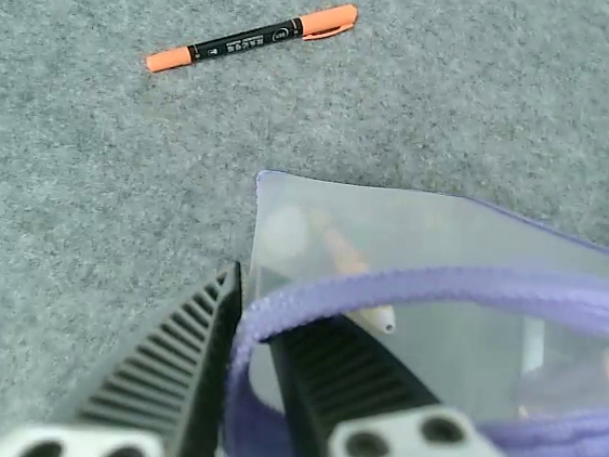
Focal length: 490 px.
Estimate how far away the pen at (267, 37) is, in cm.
32.3
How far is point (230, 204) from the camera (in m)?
0.29
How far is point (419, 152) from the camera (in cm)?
32.4
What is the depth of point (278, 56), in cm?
31.8
